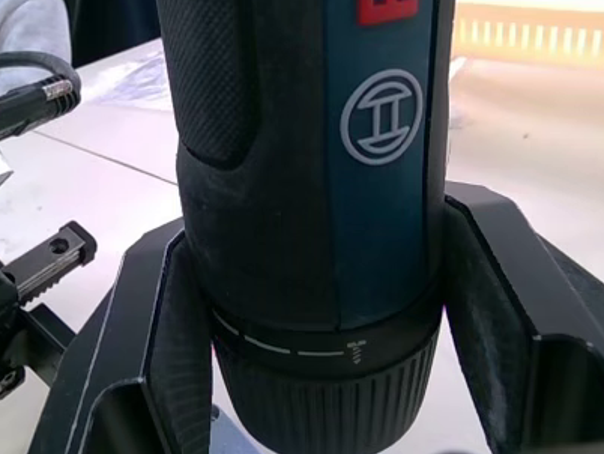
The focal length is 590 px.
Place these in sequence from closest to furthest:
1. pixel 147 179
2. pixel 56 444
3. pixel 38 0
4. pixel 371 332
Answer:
pixel 56 444
pixel 371 332
pixel 147 179
pixel 38 0

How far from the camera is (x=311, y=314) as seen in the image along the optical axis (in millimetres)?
77

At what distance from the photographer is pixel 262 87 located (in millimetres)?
61

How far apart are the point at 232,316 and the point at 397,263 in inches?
0.94

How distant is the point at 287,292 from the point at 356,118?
0.024 meters

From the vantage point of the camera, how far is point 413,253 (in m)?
0.078

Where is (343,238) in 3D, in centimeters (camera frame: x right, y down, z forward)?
(0.5, 0.1, 7.1)

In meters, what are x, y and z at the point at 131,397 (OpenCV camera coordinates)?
(-0.018, 0.018, 0.062)

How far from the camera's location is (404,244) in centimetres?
7.6

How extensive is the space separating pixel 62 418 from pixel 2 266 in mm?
126

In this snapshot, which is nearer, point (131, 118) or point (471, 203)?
point (471, 203)

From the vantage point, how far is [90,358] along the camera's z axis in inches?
2.51

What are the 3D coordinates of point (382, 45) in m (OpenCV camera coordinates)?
(0.008, -0.019, 0.062)

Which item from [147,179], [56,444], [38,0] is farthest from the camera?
[38,0]

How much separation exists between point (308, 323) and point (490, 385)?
0.023 m

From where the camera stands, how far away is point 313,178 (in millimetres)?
66

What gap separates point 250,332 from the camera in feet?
0.269

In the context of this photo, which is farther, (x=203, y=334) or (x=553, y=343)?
(x=203, y=334)

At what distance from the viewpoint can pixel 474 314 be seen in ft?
0.250

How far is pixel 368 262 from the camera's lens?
2.93 inches

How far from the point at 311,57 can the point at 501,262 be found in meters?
0.033

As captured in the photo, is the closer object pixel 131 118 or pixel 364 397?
pixel 364 397

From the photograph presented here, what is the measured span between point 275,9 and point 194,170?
0.023 m
